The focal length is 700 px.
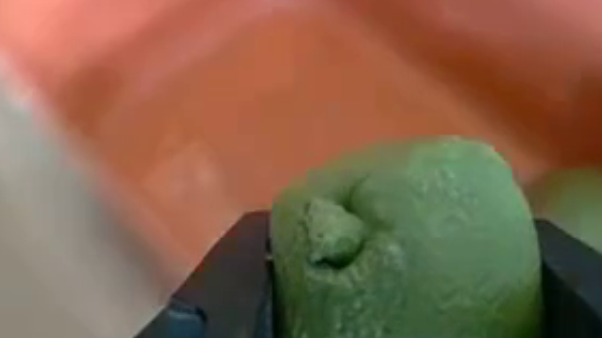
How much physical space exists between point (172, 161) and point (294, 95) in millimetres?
52

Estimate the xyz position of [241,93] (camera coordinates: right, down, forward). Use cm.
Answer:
(-2.2, -2.9, 26.4)

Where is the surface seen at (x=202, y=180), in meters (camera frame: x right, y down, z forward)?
(-0.034, 0.004, 0.246)

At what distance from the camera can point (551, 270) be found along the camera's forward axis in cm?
8.5

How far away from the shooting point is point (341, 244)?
0.286 ft

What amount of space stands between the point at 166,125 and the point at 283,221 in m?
0.17

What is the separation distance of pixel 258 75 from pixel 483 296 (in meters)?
0.20

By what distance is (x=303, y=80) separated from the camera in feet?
0.88

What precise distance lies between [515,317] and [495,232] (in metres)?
0.01

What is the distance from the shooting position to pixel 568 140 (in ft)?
0.77

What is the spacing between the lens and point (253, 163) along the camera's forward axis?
0.25 metres

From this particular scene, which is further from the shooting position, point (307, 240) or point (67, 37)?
point (67, 37)

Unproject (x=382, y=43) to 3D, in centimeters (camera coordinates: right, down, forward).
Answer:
(3.3, -5.0, 27.3)

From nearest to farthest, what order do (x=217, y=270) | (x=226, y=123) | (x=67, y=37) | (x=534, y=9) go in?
(x=217, y=270) → (x=534, y=9) → (x=67, y=37) → (x=226, y=123)

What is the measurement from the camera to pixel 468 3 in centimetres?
23.4

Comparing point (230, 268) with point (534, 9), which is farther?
point (534, 9)

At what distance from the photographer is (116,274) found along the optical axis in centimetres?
23.3

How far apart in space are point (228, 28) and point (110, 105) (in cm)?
5.6

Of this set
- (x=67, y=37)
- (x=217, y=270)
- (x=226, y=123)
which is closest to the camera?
(x=217, y=270)

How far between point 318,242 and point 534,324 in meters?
0.03

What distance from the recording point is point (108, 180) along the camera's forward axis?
19.5 centimetres

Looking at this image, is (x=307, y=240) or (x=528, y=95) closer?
(x=307, y=240)

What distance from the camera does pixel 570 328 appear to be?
0.258ft
